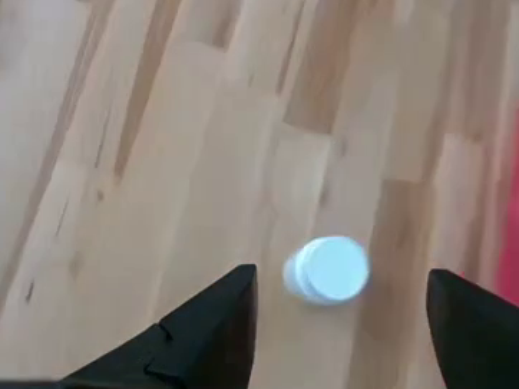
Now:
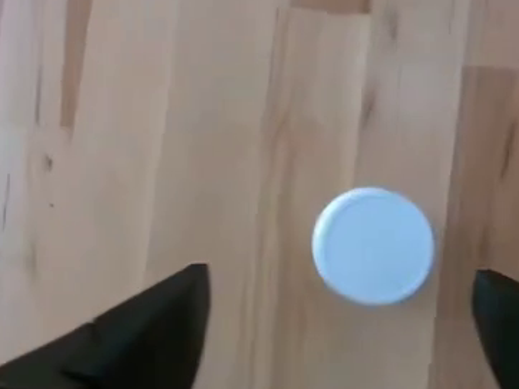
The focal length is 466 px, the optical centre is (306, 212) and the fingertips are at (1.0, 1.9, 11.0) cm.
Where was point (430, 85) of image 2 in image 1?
[363, 185]
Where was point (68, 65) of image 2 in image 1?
[125, 132]
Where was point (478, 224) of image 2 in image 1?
[384, 272]
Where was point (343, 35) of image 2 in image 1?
[313, 145]
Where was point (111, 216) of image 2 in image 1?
[141, 240]
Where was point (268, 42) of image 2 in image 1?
[266, 142]
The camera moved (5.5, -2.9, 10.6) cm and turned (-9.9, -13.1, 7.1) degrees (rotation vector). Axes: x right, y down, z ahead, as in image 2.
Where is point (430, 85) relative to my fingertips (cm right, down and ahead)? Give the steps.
Same point in image 1: (363, 185)
Lens distortion: small
Corrected for the turn = (363, 185) rotated by (9.9, 13.1, -7.1) degrees = (470, 84)
Shift in x = 470 − 430 = 40 px
Pixels from centre = 470 − 306 = 164 px
Depth = (focal length × move right − pixels from centre × move ahead) ÷ shift = (466 × 5.5 − 164 × 10.6) ÷ 40 = (2563 − 1738.4) ÷ 40 = 824.6 ÷ 40 = 20.6 cm
Right of the camera = (x − centre x) × depth ÷ focal length = (430 − 306) × 20.6 ÷ 466 = 5.5 cm
Down from the camera = (y − centre y) × depth ÷ focal length = (85 − 212) × 20.6 ÷ 466 = -5.6 cm
From the fingertips = (right, down, depth) − fingertips = (5.5, -5.6, 20.6) − (1.0, 1.9, 11.0) = (4.5, -7.5, 9.6) cm
Would the fingertips close on that exact spot? no
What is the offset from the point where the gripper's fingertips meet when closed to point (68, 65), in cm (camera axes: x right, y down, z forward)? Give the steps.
Same point in image 1: (125, 132)
Lens distortion: small
Corrected for the turn = (125, 132) rotated by (9.9, 13.1, -7.1) degrees = (222, 70)
Shift in x = 222 − 68 = 154 px
Pixels from centre = 222 − 306 = -84 px
Depth = (focal length × move right − pixels from centre × move ahead) ÷ shift = (466 × 5.5 − (-84) × 10.6) ÷ 154 = (2563 − (-890.4)) ÷ 154 = 3453.4 ÷ 154 = 22.4 cm
Right of the camera ≈ -11.6 cm
Down from the camera ≈ -7.1 cm
From the fingertips = (right, down, depth) − fingertips = (-11.6, -7.1, 22.4) − (1.0, 1.9, 11.0) = (-12.6, -9.0, 11.4) cm
Would the fingertips close on that exact spot? no
